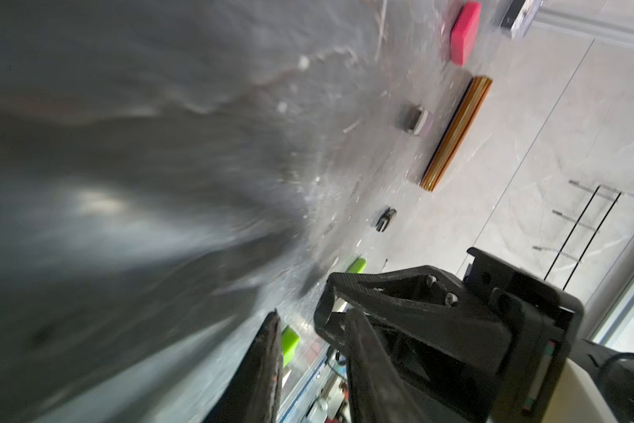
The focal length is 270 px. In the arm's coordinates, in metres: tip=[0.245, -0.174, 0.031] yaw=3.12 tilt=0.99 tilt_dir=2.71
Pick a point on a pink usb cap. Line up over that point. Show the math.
Pink usb cap: at (464, 29)
Where the gripper would land: (272, 293)
Offset right in the image: about 0.154 m
Offset up in the image: about 0.049 m
Image right, in the arm's axes = (cos(yaw), sin(yaw)) = (cos(3.12), sin(3.12)) = (-1.000, 0.022)
Image up, in the arm's axes = (-sin(yaw), cos(yaw)) = (-0.022, -1.000)
Move = offset right * image right + offset up * image up = 0.154 * (-1.000, 0.022) + 0.049 * (-0.022, -1.000) = (-0.155, -0.046) m
Goal = tip + move = (0.245, -0.174) + (-0.155, -0.046) = (0.090, -0.220) m
Length of the move = sqrt((-0.155)^2 + (-0.046)^2) = 0.162 m
Lined up already (within 0.02 m)? 0.162 >= 0.02, so no
